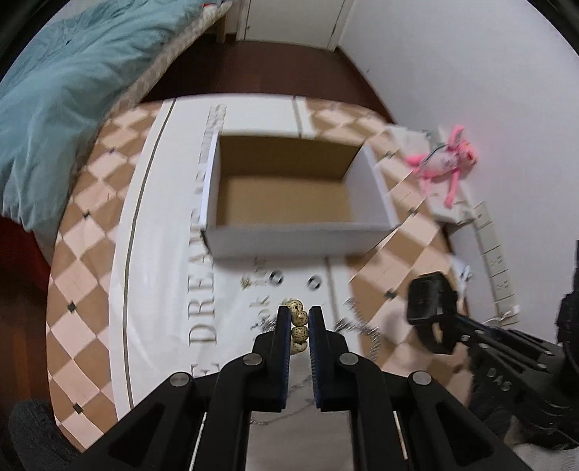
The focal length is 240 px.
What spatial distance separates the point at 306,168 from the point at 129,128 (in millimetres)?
314

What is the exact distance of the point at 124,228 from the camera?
234 millimetres

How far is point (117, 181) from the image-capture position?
0.26 m

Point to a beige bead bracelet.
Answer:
(298, 323)

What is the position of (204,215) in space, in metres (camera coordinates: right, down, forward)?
(-0.069, -0.017, 0.184)

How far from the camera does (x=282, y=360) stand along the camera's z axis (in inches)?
2.89

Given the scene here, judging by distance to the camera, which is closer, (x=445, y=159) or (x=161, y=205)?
(x=161, y=205)

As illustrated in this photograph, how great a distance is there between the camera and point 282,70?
135.4 cm

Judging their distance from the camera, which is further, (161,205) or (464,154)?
(464,154)

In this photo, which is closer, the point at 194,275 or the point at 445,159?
the point at 194,275

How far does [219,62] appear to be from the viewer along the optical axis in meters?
1.31

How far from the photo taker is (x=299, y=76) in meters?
1.35

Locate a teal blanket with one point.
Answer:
(64, 96)

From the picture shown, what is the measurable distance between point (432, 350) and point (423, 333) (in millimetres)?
26

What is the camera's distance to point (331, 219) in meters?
0.29

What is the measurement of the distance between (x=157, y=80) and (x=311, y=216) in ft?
2.05

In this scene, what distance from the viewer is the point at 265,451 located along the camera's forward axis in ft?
0.52

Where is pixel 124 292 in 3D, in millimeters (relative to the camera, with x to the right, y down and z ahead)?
(-177, 58, 203)

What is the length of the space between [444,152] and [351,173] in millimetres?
681
